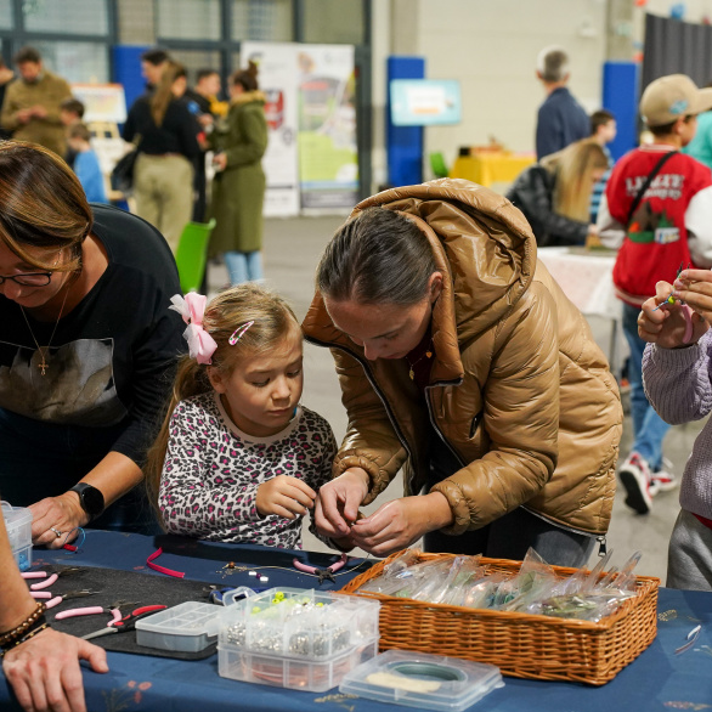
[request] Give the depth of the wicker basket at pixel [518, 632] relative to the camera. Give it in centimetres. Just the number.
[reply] 215.4
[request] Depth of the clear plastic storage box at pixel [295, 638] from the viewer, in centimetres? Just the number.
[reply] 214.6
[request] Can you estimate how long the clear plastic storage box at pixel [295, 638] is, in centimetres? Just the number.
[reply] 21.2
